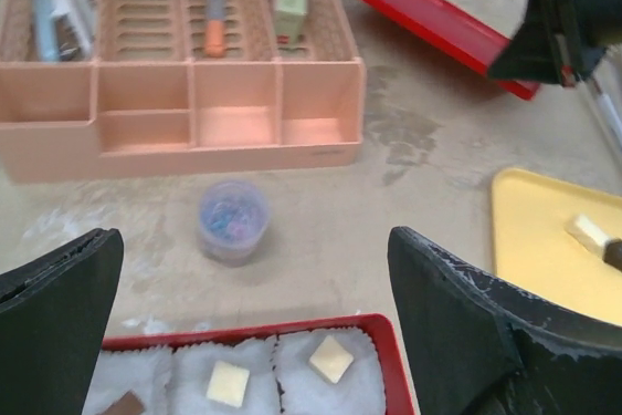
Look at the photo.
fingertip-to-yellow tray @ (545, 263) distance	431 mm
